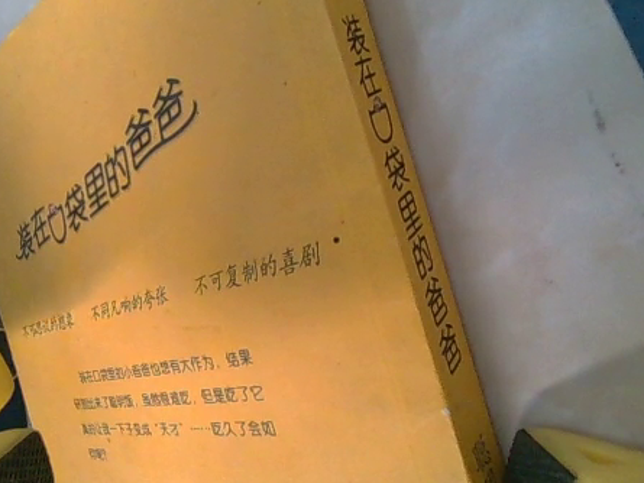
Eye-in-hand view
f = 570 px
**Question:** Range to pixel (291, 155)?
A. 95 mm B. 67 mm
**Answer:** A

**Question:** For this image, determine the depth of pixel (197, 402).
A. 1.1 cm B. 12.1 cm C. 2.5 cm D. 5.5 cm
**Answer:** B

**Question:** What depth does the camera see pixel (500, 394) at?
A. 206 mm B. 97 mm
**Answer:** B

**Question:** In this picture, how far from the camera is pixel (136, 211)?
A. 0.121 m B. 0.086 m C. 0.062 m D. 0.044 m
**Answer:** A

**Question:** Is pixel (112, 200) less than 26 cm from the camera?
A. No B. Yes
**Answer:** B

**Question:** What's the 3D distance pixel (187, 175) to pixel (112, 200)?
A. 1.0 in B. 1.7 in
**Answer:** A

